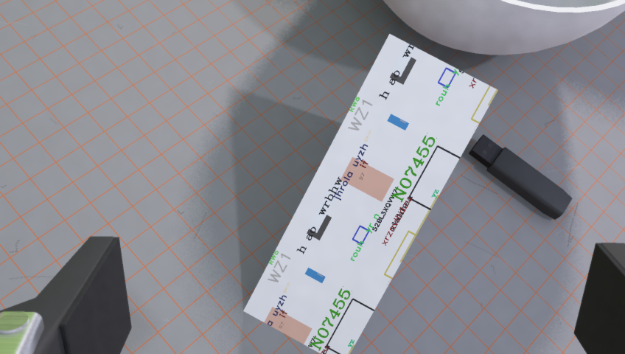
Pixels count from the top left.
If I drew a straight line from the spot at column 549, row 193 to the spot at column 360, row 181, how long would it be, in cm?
around 11 cm

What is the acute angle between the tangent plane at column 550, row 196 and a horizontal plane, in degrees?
around 0°

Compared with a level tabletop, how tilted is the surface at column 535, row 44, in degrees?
around 72°

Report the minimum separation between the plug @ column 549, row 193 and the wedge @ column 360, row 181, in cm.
around 2 cm

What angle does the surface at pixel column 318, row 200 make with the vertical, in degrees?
around 56°

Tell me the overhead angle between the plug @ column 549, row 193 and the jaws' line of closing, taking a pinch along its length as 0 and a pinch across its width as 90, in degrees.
around 37°

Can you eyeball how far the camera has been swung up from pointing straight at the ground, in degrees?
around 27°

